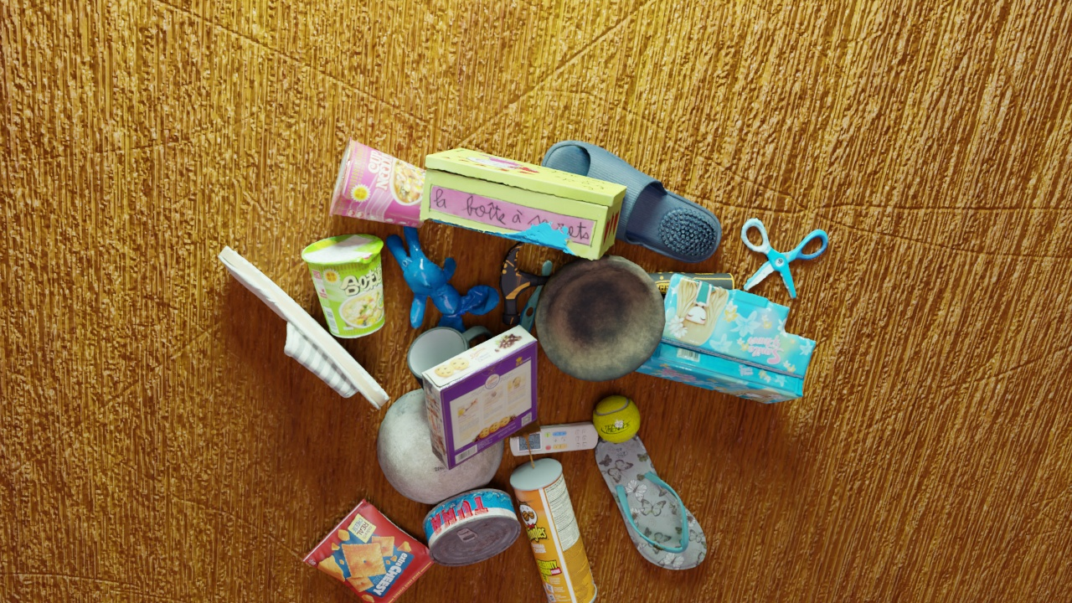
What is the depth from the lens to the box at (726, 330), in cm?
102.7
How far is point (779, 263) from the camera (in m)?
1.050
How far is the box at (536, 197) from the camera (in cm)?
90.3
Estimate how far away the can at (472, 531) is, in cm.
106.4
